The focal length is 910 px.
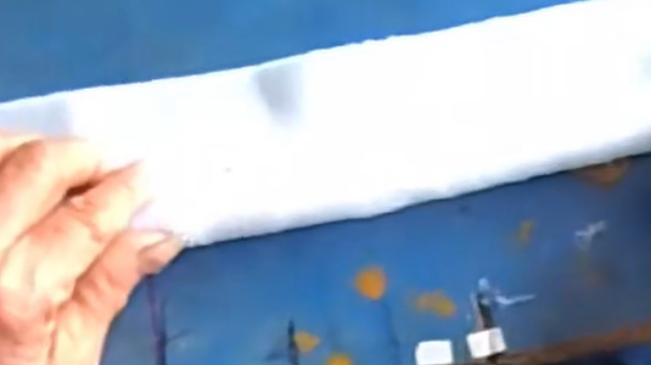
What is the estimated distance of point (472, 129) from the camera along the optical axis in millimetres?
324

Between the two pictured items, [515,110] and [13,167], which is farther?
[515,110]

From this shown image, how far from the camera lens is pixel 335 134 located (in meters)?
0.33

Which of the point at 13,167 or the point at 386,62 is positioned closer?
the point at 13,167

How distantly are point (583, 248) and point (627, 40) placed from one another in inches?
3.13

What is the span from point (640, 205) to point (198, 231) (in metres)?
0.16

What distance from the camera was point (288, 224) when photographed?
1.038 ft

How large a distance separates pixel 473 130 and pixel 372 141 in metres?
0.04

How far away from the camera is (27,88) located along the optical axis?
345mm

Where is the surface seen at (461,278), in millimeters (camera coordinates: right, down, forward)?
(48, 34, 321)

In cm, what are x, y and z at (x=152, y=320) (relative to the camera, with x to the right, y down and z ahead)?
(-6.0, 4.8, 31.5)

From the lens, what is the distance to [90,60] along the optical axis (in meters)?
0.35

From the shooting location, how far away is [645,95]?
326 mm

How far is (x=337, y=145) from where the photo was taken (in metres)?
0.33

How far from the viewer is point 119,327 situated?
1.026 feet

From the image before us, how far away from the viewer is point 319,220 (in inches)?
12.49

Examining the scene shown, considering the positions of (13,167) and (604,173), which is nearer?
(13,167)

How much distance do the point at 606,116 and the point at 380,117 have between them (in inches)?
3.15

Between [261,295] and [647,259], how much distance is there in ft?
0.45

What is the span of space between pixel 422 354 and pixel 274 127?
9.6 cm

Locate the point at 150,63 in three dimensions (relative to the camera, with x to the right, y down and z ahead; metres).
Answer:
(-0.067, -0.045, 0.350)
